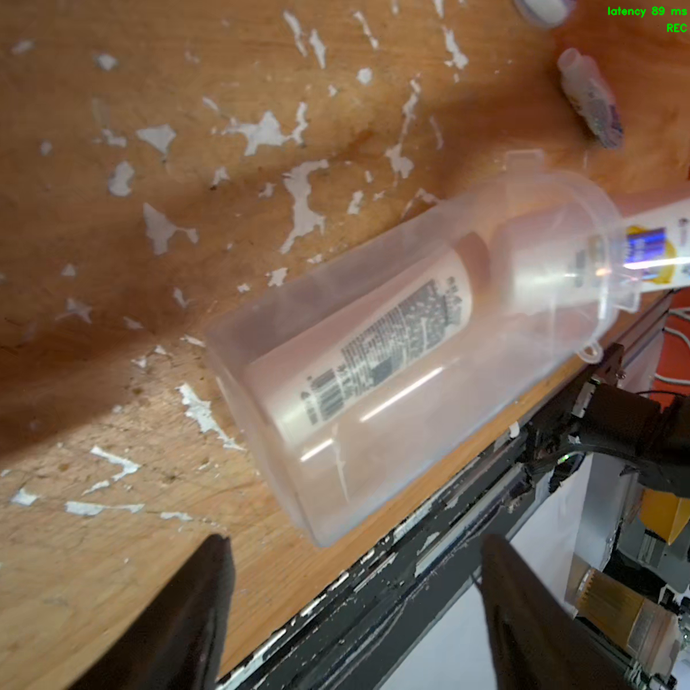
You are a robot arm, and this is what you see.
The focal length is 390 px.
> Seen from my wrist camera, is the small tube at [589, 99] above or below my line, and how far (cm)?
up 10.1 centimeters
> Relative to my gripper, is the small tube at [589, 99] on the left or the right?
right
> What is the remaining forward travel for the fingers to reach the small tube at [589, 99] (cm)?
21.5 centimeters
